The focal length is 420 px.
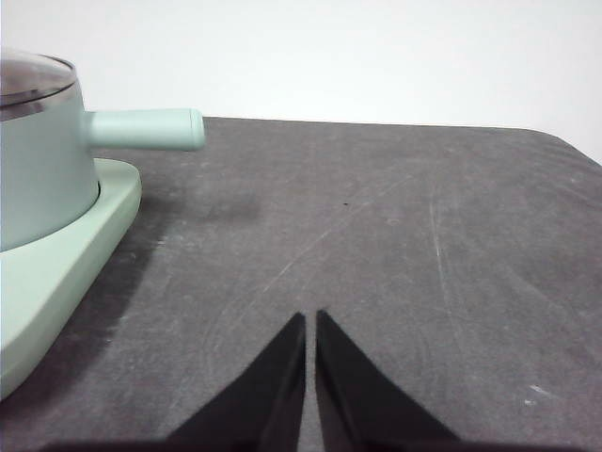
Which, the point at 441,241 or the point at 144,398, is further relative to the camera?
the point at 441,241

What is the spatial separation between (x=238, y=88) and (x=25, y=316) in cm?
53.4

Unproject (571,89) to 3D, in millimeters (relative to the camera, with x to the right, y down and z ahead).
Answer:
(425, -217, 688)

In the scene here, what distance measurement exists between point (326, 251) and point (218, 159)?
240 mm

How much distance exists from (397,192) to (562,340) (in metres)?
0.237

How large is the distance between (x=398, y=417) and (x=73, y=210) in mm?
292

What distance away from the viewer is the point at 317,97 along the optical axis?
692 millimetres

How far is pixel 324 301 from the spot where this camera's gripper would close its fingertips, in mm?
202

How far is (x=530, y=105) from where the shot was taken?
27.57 inches

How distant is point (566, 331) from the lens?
309 mm

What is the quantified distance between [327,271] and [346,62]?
16.92 inches

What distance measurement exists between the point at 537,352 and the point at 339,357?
10.02 inches

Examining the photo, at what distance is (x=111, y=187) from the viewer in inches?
13.52

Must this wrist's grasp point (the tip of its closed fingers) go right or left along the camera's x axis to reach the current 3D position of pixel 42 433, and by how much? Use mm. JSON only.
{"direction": "left", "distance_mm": 141}

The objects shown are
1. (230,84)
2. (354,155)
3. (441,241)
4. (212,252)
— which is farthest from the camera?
(230,84)

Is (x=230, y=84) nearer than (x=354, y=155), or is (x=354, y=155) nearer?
(x=354, y=155)

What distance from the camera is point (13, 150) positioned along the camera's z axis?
0.248 meters

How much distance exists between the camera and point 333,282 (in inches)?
13.54

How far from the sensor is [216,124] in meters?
0.661

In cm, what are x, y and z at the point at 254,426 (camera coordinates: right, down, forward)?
(-0.9, 3.3, 7.0)

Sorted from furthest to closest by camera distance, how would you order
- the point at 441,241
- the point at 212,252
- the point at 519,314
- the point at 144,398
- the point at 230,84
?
the point at 230,84, the point at 441,241, the point at 212,252, the point at 519,314, the point at 144,398

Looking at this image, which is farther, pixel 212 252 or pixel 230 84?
pixel 230 84

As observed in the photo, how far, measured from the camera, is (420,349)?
287mm

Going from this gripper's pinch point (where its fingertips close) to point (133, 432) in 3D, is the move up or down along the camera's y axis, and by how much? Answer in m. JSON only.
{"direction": "down", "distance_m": 0.081}

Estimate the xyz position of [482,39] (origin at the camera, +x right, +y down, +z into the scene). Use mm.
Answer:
(265, -283, 650)

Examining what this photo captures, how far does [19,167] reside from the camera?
254 millimetres

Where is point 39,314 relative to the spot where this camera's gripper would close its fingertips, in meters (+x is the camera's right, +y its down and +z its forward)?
(-0.144, 0.018, 0.103)
